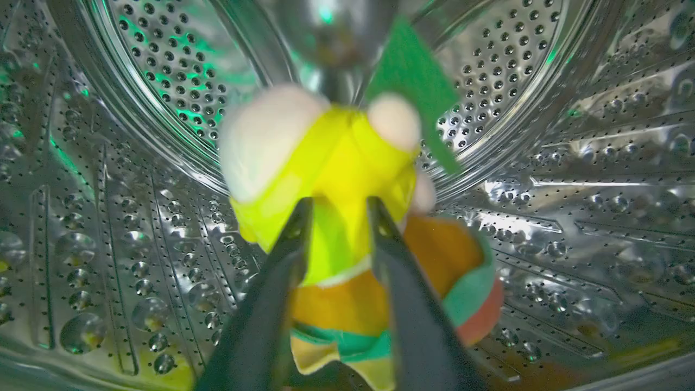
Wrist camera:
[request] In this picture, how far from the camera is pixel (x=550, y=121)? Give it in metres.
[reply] about 0.285 m
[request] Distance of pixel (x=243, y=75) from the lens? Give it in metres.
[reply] about 0.290 m
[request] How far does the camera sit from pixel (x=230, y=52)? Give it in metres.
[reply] about 0.276 m
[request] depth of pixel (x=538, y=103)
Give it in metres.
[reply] about 0.293 m
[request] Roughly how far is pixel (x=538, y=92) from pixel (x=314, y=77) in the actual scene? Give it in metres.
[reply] about 0.255 m
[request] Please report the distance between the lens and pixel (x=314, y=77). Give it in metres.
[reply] about 0.294 m
